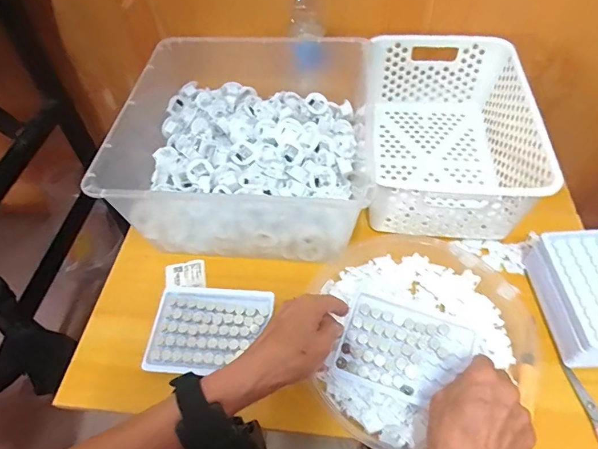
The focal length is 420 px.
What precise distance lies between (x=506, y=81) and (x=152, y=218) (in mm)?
528

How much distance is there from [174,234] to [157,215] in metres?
0.031

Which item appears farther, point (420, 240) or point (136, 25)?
point (136, 25)

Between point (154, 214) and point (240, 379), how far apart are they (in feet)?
0.842

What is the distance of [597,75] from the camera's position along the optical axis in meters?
0.751

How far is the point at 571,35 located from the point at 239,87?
56.8cm

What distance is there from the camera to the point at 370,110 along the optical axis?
69.9 centimetres

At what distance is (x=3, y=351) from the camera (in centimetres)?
76.1

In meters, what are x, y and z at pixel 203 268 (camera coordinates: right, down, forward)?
(-0.123, 0.056, 0.535)

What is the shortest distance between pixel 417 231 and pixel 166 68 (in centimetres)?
41.5

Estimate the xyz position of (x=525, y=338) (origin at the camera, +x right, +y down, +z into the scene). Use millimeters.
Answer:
(246, 123, 456)

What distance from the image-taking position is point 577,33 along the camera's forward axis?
0.704 metres

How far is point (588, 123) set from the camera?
2.687 feet

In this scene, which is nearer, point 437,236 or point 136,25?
point 437,236

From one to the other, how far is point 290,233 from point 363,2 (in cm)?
40.6

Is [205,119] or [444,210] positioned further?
[205,119]

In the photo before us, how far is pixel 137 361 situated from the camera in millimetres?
461

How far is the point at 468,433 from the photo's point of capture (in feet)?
1.024

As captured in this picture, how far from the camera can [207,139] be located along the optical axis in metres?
0.553

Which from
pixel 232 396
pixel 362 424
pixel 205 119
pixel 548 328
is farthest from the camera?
pixel 205 119

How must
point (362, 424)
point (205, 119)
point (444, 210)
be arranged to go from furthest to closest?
point (205, 119), point (444, 210), point (362, 424)

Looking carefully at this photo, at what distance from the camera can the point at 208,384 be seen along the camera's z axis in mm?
314

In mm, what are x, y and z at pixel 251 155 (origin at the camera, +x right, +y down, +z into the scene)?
(-62, -90, 542)
